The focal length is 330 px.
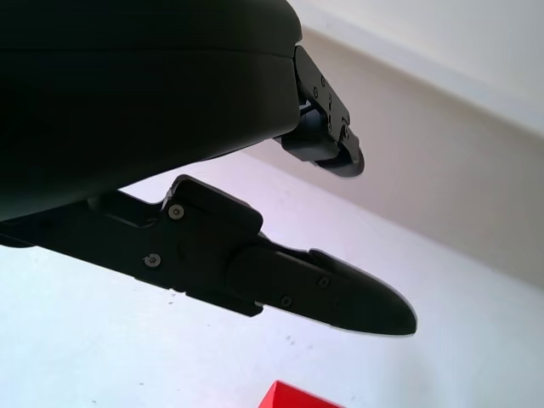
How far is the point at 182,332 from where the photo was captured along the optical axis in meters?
0.247

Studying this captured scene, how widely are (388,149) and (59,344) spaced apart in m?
0.416

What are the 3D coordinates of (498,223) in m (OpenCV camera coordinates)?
(0.312, 0.032, 0.455)

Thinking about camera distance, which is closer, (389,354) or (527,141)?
(389,354)

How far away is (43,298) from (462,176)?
0.480 m

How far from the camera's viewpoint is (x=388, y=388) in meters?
0.256

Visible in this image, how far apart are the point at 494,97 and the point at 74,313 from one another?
1.580 ft

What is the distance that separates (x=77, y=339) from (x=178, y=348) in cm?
6.6

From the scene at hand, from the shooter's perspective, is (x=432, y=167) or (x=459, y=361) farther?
(x=432, y=167)

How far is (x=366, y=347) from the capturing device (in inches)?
11.06

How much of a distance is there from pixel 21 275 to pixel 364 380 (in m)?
0.267

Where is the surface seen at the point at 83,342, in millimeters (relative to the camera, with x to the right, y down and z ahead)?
(-123, 93, 217)

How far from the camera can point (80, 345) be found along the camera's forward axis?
0.215 meters

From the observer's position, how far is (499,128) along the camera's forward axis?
1.367 ft

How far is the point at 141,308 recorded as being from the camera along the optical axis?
0.824 ft

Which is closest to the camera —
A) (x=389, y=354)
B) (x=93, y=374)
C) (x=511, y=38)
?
(x=93, y=374)

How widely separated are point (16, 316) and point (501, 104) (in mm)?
518

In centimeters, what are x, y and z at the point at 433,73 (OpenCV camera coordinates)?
(19.8, -15.5, 40.2)

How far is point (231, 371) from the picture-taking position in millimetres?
233

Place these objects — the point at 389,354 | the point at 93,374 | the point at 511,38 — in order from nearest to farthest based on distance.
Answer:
the point at 93,374, the point at 389,354, the point at 511,38

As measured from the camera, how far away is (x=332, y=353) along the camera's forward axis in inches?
10.47

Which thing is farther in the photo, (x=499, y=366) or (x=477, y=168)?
(x=477, y=168)

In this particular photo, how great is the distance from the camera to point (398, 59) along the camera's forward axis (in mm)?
401
